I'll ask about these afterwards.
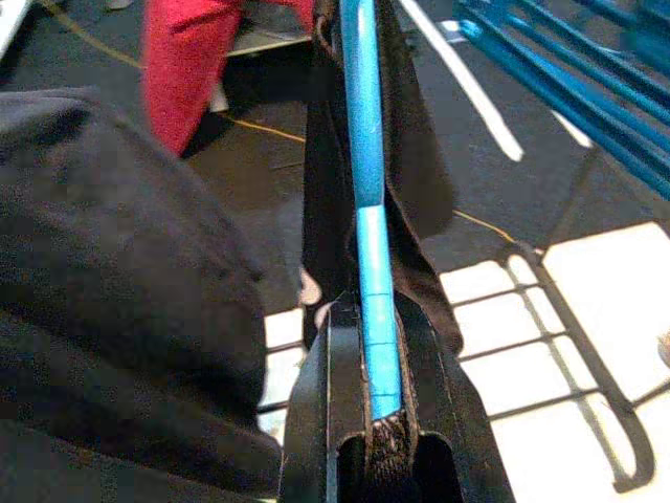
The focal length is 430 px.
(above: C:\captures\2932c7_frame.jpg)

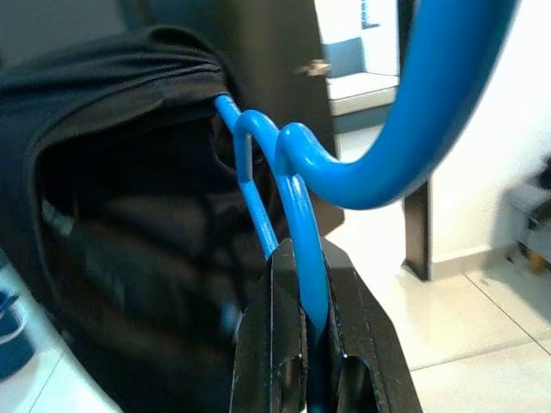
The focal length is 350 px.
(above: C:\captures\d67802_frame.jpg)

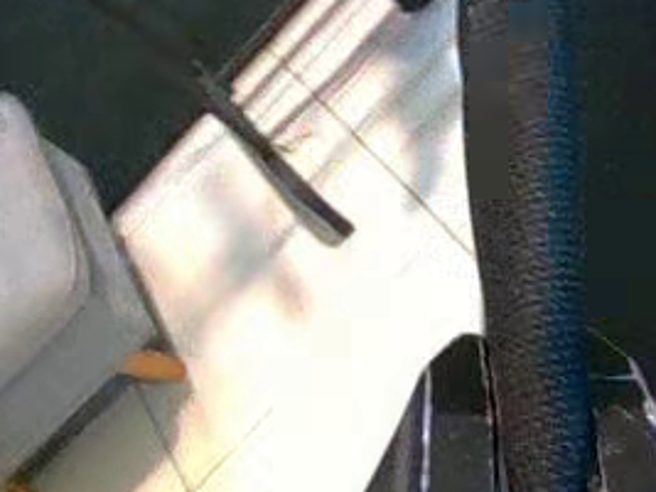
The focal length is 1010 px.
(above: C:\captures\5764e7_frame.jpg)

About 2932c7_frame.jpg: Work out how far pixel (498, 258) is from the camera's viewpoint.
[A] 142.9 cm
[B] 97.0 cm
[B]
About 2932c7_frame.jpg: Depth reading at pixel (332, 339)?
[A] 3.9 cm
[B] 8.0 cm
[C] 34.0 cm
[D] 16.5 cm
[B]
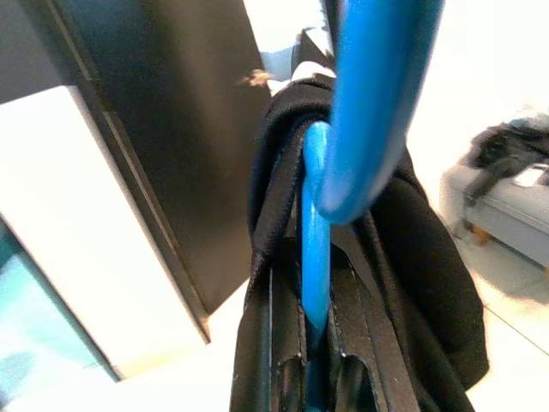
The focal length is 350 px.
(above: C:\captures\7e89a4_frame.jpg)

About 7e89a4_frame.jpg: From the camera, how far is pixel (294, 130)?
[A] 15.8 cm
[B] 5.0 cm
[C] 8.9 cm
[C]
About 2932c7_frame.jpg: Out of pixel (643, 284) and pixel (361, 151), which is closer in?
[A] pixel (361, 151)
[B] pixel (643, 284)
[A]
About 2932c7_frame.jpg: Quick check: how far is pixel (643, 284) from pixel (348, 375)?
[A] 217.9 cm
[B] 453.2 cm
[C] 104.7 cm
[C]
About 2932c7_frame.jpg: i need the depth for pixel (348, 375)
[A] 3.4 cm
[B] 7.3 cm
[B]
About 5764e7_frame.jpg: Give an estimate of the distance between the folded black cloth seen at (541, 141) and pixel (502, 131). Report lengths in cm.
0.4 cm
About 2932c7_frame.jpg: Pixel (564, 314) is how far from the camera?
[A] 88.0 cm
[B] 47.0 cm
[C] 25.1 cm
[A]
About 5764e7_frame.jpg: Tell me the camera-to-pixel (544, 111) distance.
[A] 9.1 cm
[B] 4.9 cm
[A]
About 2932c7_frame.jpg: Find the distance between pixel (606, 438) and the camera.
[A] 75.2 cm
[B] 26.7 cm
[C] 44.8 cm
[A]
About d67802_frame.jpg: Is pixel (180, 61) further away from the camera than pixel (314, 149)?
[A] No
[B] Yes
[B]
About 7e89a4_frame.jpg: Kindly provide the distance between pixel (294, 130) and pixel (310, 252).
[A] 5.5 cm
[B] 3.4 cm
[B]
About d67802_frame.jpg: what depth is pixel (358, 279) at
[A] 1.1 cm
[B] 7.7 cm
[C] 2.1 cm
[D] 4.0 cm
[B]
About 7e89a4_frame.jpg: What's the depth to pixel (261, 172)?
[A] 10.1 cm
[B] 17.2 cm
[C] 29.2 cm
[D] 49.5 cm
[A]
